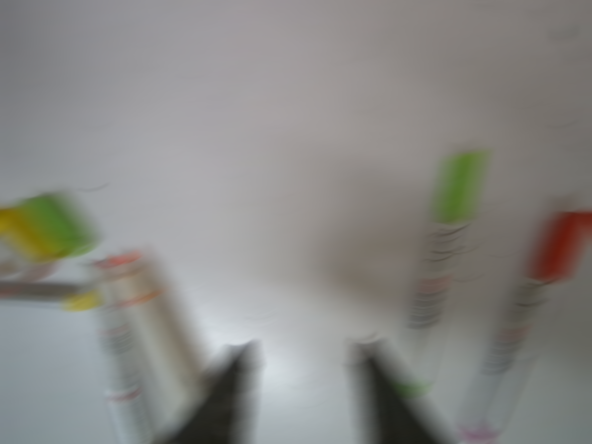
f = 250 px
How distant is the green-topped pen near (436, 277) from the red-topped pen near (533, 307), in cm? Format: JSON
{"result_cm": 5.8}

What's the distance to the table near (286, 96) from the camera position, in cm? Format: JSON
{"result_cm": 15.9}

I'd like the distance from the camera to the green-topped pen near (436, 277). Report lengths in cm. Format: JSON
{"result_cm": 14.7}

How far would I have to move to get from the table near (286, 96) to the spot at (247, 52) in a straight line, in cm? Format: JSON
{"result_cm": 3.8}

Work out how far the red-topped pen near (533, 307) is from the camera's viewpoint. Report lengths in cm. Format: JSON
{"result_cm": 14.3}

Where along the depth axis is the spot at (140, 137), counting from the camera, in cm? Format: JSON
{"result_cm": 16.3}

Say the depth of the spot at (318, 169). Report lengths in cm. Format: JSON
{"result_cm": 15.8}

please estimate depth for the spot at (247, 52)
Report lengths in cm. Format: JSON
{"result_cm": 16.0}

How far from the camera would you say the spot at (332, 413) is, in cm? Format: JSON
{"result_cm": 15.9}

